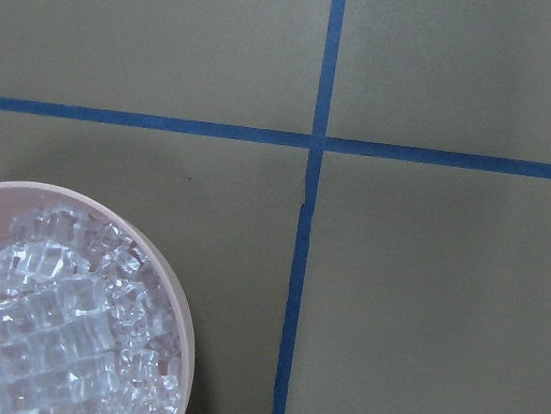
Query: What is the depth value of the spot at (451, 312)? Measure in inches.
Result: 13.3 inches
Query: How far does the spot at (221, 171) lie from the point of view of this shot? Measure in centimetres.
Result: 36.4 centimetres
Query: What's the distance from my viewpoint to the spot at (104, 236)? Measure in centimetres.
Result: 31.7 centimetres
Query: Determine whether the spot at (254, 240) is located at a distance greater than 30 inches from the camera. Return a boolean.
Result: False
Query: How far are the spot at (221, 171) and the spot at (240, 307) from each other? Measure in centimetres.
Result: 9.9 centimetres
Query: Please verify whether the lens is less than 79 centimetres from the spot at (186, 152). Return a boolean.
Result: True
